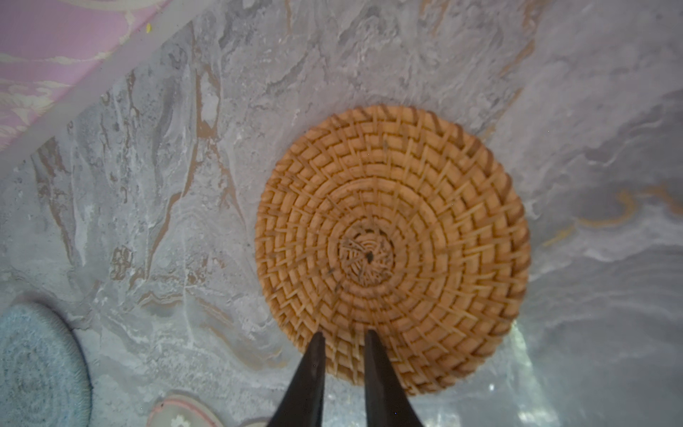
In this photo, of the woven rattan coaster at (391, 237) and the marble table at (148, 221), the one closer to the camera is the woven rattan coaster.
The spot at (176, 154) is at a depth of 5in.
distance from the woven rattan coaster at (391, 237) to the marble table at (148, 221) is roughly 5in
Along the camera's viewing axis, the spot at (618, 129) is 3in out.
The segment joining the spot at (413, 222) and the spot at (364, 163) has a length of 1in.
